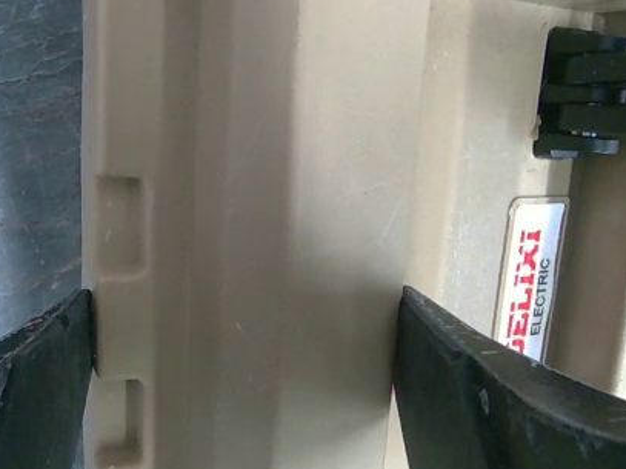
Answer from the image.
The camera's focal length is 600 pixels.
(1) Which is the more distant of pixel column 576, row 229 and pixel column 360, row 389?
Solution: Pixel column 576, row 229
(2) Depth estimate for pixel column 322, row 283, please.
Solution: 4.9 inches
(3) Depth-wise, pixel column 293, row 288 or pixel column 574, row 245: which comes first?
Solution: Pixel column 293, row 288
(4) Estimate how far from the lens pixel column 225, row 262 is.
Solution: 4.9 inches
(5) How far are pixel column 611, row 272 and pixel column 576, row 229 from each other?
Solution: 0.6 inches
(6) What's the depth to pixel column 611, row 272?
Solution: 7.6 inches
